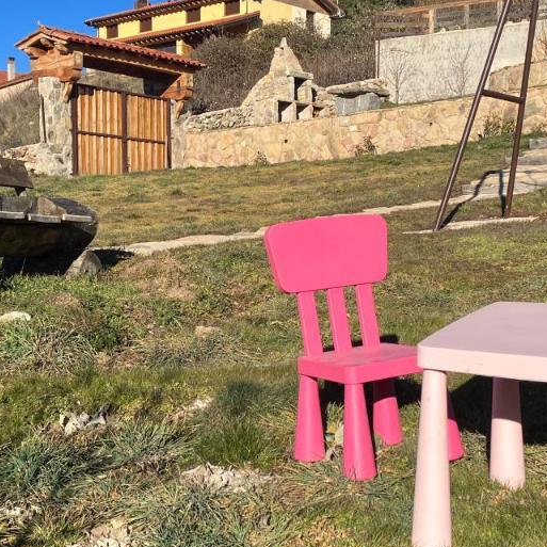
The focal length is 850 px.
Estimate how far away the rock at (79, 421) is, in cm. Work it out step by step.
Edge pixels: (58, 425), (106, 421)
Actual size ≈ 21.8 cm
Size in pixels = √((106 - 58)² + (425 - 421)²) = 48 px
Distance = focal length · actual size / size in pixels = 850 · 21.8 / 48 = 386.0 cm
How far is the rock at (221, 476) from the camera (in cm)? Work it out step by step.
Edge pixels: (182, 473), (264, 483)
Actual size ≈ 30.9 cm
Size in pixels = √((264 - 182)² + (483 - 473)²) = 83 px
Distance = focal length · actual size / size in pixels = 850 · 30.9 / 83 = 316.4 cm
